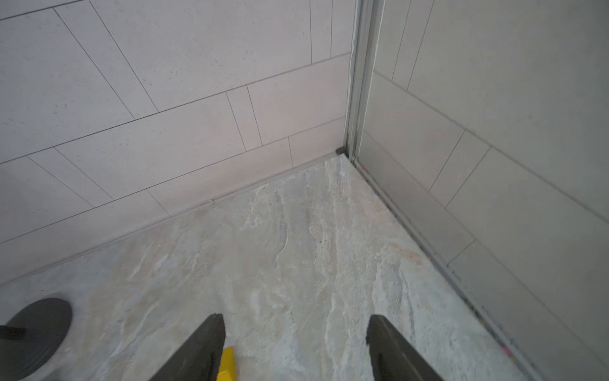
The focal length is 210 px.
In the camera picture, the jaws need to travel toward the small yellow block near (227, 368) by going down.
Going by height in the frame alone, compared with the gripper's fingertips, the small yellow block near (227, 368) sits lower.
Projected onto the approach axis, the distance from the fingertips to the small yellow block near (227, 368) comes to 9 centimetres.
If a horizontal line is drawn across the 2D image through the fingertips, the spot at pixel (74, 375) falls below it.
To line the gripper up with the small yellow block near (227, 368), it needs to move 9 centimetres left.
